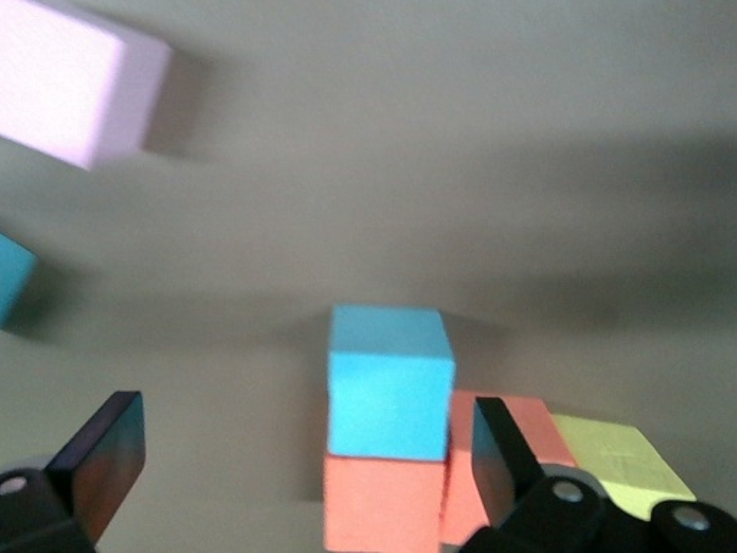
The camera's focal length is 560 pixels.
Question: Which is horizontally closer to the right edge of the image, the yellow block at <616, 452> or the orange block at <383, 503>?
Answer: the yellow block

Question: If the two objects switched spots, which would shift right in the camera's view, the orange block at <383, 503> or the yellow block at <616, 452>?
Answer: the orange block

